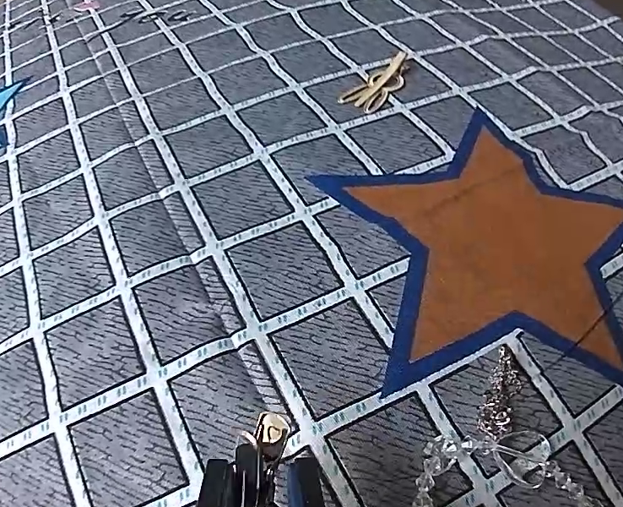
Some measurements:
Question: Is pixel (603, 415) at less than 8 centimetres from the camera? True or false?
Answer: False

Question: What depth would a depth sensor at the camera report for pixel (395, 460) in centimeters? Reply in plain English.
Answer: I'd say 14.8 centimetres.

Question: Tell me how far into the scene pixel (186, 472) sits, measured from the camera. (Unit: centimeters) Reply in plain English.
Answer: 14.7 centimetres from the camera.

